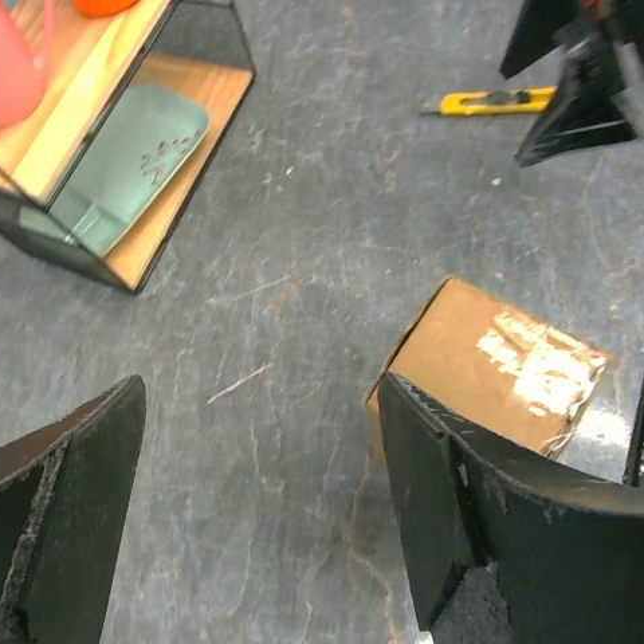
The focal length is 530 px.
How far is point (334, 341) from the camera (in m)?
0.477
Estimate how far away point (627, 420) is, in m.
0.403
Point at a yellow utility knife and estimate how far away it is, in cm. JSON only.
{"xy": [514, 101], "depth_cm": 51.3}
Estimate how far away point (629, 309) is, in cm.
43.2
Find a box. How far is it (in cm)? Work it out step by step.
Position in the image: (502, 368)
Endpoints: (412, 322), (581, 409)
Size in the image = √((581 - 412)² + (409 - 322)²) = 190 px
True size ≈ 7.3 cm
Depth = focal length · true size / size in the image = 530 · 7.3 / 190 = 20.4 cm
